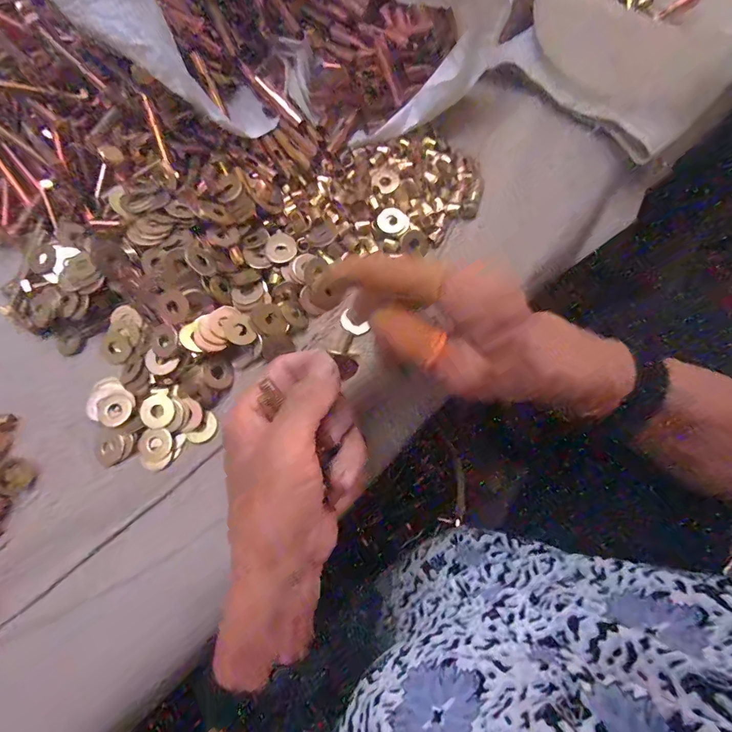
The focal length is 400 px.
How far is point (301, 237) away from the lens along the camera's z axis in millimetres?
287

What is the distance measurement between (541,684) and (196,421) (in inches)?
9.07

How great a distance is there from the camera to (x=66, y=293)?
0.881 ft

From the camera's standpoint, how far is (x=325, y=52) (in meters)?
0.308

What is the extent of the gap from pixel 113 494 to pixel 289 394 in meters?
0.142

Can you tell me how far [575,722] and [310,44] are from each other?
1.429ft

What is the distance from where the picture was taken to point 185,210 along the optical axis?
0.264 metres

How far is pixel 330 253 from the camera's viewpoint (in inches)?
11.20

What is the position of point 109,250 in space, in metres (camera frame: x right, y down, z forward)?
(-0.168, -0.076, 0.264)

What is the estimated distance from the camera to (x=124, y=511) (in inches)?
9.63

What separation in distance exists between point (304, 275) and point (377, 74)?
16.8cm

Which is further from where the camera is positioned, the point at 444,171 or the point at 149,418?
the point at 444,171

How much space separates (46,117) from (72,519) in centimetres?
26.7

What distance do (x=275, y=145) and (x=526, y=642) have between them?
0.364m

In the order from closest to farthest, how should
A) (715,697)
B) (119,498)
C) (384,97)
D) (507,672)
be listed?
(715,697), (507,672), (119,498), (384,97)

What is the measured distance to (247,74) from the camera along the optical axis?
307 mm

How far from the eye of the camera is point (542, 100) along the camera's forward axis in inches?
12.10

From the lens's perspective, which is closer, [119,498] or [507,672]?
[507,672]

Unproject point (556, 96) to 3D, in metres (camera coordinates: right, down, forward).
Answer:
(0.143, -0.202, 0.302)

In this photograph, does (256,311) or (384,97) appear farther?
(384,97)

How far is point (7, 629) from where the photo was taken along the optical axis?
0.225 m

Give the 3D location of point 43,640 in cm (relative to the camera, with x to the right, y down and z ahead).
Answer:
(-18.1, 15.4, 22.6)

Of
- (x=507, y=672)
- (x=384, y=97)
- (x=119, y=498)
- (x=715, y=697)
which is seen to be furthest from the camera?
(x=384, y=97)
